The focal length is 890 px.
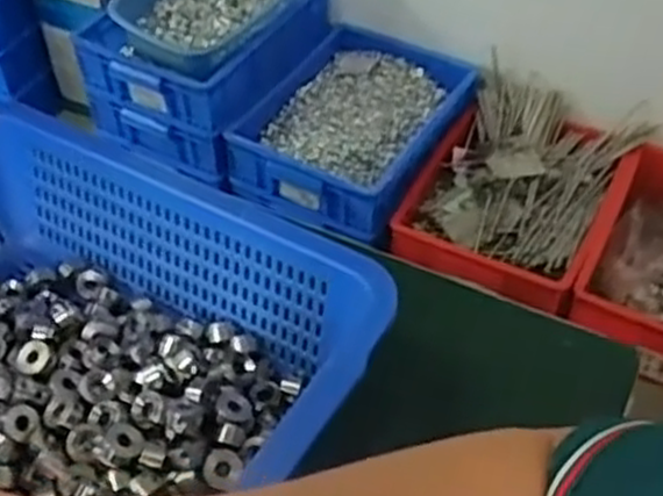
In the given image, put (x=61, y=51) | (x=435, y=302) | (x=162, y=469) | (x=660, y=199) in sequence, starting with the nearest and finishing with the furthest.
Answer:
(x=162, y=469)
(x=435, y=302)
(x=660, y=199)
(x=61, y=51)

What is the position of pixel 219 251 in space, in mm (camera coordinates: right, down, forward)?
(-64, 2, 508)

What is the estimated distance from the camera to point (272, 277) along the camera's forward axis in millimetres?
495

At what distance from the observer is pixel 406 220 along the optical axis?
5.127ft

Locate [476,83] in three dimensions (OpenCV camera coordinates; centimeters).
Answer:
(26.3, -30.0, 162.6)

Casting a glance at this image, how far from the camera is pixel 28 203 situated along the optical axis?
581 mm

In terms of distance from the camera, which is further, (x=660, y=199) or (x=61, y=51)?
(x=61, y=51)

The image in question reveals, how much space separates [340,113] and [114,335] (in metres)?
1.222

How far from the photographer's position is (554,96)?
1656mm

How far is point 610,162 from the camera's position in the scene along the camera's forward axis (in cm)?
154.3

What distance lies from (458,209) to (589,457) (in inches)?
46.58

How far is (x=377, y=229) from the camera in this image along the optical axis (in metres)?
1.518

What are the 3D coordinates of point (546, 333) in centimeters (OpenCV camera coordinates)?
(13.1, 5.3, 54.8)

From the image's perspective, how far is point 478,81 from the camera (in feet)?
5.341

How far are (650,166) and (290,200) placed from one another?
621 millimetres

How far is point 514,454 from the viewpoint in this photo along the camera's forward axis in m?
0.397

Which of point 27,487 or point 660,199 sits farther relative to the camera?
point 660,199

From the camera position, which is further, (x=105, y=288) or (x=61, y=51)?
(x=61, y=51)

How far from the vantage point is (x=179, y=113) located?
1.632 meters

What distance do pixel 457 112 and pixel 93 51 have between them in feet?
2.239

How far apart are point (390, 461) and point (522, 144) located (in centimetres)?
133.0

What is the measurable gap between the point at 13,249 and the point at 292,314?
0.693ft

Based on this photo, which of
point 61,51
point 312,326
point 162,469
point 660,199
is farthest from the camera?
point 61,51
